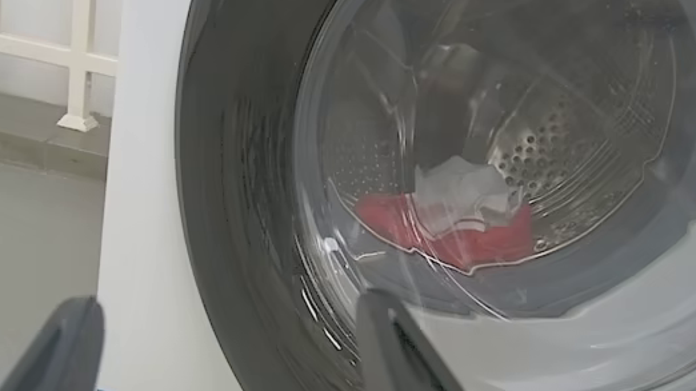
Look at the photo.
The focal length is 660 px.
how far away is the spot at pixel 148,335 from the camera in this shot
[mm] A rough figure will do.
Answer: 534 millimetres
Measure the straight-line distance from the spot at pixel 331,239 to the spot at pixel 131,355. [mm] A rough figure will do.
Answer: 206 millimetres
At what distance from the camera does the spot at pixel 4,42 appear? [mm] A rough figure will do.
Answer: 1100 millimetres
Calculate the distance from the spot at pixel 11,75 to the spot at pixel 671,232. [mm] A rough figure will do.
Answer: 1159 millimetres
